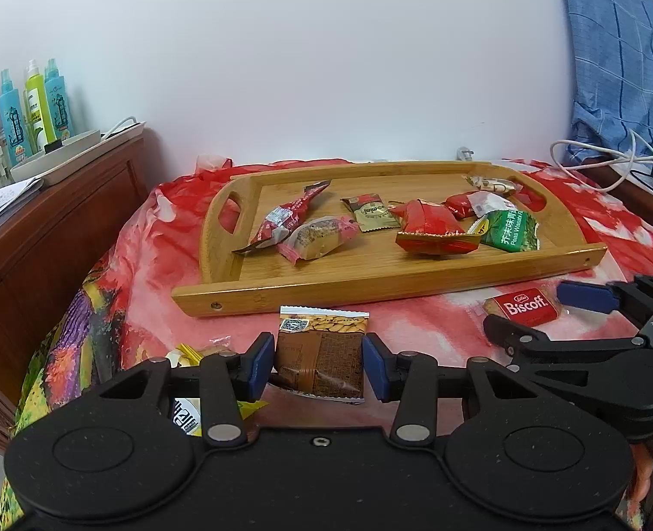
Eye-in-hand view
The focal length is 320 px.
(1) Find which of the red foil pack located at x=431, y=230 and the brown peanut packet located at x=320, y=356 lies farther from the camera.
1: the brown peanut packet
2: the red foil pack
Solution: 2
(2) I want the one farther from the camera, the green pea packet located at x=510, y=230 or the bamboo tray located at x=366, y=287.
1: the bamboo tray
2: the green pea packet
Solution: 2
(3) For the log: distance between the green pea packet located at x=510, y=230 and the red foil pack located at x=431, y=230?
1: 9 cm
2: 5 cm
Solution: 1
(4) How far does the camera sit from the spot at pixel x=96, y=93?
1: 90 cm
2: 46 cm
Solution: 2
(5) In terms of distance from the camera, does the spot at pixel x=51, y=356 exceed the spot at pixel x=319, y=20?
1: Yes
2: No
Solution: 2
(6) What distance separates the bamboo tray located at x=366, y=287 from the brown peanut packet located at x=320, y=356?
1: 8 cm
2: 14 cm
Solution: 1
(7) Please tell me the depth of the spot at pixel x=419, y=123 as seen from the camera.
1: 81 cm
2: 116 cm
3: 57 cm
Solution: 3
